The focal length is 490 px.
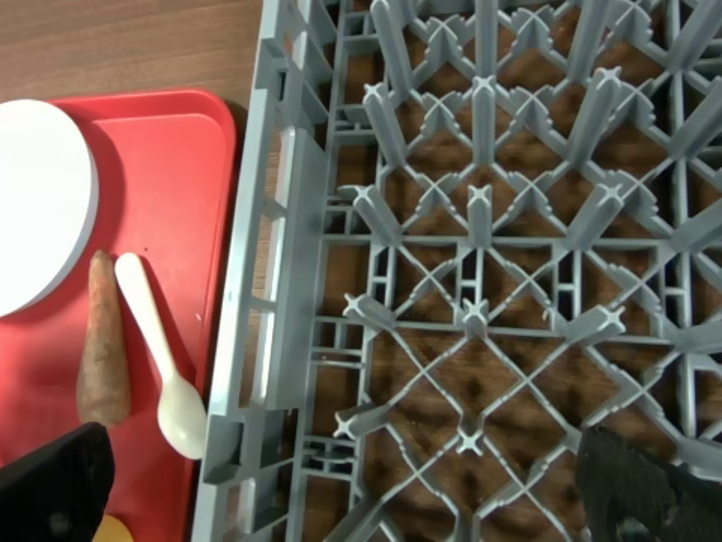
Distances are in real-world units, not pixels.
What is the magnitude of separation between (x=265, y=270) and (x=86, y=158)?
0.196 m

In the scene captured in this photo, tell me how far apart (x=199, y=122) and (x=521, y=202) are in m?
0.245

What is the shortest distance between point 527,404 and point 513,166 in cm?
14.0

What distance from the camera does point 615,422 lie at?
26.4 cm

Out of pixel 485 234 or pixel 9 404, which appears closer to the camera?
pixel 485 234

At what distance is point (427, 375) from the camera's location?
278 millimetres

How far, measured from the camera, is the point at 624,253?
27.6 centimetres

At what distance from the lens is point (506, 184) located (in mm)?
296

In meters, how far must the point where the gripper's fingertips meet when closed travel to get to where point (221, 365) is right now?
0.136

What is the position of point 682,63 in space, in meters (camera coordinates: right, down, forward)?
(0.178, -0.115, 0.274)

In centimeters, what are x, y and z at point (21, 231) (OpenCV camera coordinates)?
(-27.9, -3.3, 38.9)

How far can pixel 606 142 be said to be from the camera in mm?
291

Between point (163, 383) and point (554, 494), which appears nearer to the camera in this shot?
point (554, 494)

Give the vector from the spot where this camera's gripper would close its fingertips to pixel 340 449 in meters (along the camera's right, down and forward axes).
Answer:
(-0.009, 0.071, 0.194)

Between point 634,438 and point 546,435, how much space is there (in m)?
0.043

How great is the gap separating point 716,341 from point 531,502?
124 millimetres

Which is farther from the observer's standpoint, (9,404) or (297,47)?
(9,404)

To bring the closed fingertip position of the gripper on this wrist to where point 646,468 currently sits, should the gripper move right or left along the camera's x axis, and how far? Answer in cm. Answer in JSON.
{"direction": "right", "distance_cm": 4.8}

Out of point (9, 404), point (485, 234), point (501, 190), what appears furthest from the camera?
point (9, 404)

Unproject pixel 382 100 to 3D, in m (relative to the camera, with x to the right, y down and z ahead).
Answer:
(0.010, -0.083, 0.238)

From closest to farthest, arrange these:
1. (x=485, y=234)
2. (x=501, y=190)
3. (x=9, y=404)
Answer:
1. (x=485, y=234)
2. (x=501, y=190)
3. (x=9, y=404)

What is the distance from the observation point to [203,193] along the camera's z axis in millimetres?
355

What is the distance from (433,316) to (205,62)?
0.895 feet

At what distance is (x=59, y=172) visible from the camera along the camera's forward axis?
1.274 ft

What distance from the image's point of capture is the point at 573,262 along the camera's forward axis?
27.5 cm

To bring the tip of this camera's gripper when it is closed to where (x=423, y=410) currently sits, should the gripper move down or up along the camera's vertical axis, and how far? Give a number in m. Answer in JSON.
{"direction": "down", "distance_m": 0.047}

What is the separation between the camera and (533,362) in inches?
10.91
